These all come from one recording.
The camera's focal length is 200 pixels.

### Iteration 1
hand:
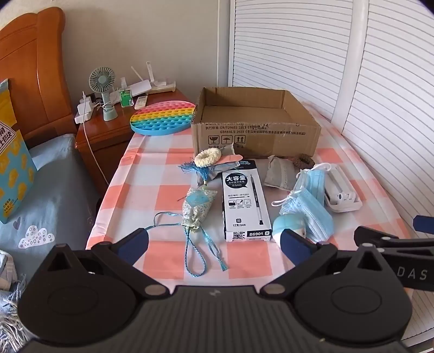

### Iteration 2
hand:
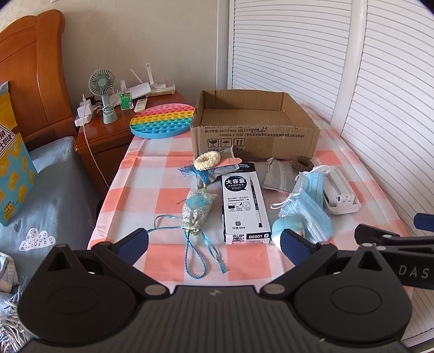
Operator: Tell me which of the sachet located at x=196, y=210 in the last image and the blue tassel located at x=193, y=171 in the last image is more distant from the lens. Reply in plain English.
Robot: I'd go with the blue tassel.
